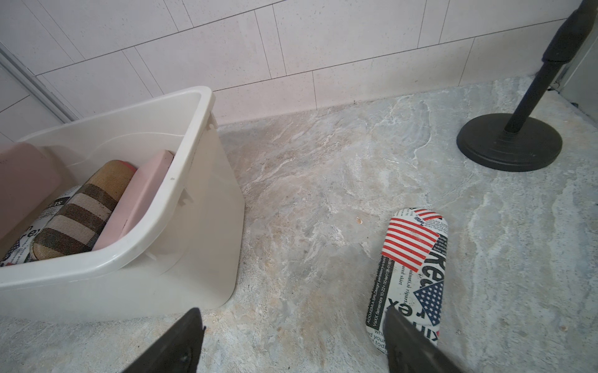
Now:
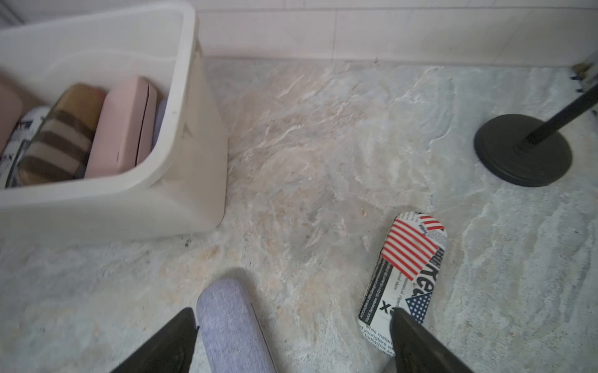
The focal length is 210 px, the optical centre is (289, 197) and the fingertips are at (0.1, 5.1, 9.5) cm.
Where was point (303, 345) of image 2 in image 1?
[310, 370]
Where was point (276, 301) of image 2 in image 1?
[277, 322]
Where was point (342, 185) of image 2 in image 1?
[335, 199]
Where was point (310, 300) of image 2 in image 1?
[313, 317]
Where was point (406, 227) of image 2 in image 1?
[402, 222]
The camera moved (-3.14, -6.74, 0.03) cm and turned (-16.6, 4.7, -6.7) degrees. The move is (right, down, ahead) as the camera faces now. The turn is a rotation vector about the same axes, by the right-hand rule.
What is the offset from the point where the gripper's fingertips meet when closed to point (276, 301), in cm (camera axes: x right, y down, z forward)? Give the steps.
In image 1: (277, 322)
Lens distortion: small
With the camera's turn undone = (277, 322) rotated by (16.6, -4.7, 6.7) degrees = (252, 248)
Shift in y = 248 - 301 = -53 px
Pixels from centre = 248 - 197 = 51 px
Depth = (focal length * move down - pixels from centre * move ahead) / shift = (210 * (-6.74) - 51 * 0.03) / (-53) = (-1415.4 - 1.53) / (-53) = -1416.93 / (-53) = 26.7 cm
Right of the camera: about -1.6 cm
Down from the camera: about 12.3 cm
Offset = (right, down, depth) - fingertips = (-1.6, 12.3, 26.7) - (0.1, 5.1, 9.5) = (-1.7, 7.2, 17.2) cm
Would the fingertips close on that exact spot? no
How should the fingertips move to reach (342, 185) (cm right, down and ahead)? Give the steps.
In image 1: (335, 199)
Lens distortion: small
With the camera's turn undone = (335, 199) rotated by (16.6, -4.7, 6.7) degrees = (322, 142)
Shift in y = 142 - 185 = -43 px
Pixels from centre = 142 - 197 = -55 px
Depth = (focal length * move down - pixels from centre * move ahead) / shift = (210 * (-6.74) - (-55) * 0.03) / (-43) = (-1415.4 - (-1.65)) / (-43) = -1413.75 / (-43) = 32.9 cm
Right of the camera = (x - centre x) * depth / focal length = (342 - 289) * 32.9 / 210 = 8.3 cm
Down from the camera = (y - centre y) * depth / focal length = (185 - 197) * 32.9 / 210 = -1.9 cm
Offset = (right, down, depth) - fingertips = (8.3, -1.9, 32.9) - (0.1, 5.1, 9.5) = (8.2, -7.0, 23.4) cm
Would the fingertips close on that exact spot? no
